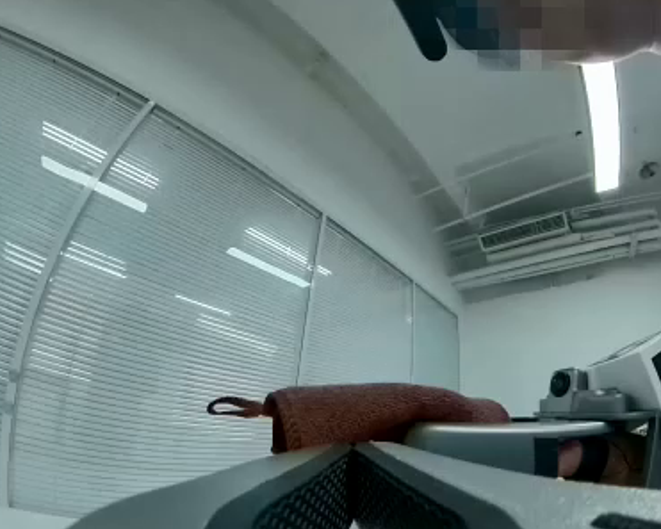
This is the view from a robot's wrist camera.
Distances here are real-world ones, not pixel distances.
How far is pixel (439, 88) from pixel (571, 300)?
Estimated: 2.26 m.
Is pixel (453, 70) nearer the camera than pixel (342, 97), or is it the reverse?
Looks like pixel (453, 70).
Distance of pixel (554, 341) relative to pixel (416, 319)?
Close to 1.46 m.
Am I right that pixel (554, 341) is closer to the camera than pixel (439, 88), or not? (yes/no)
no
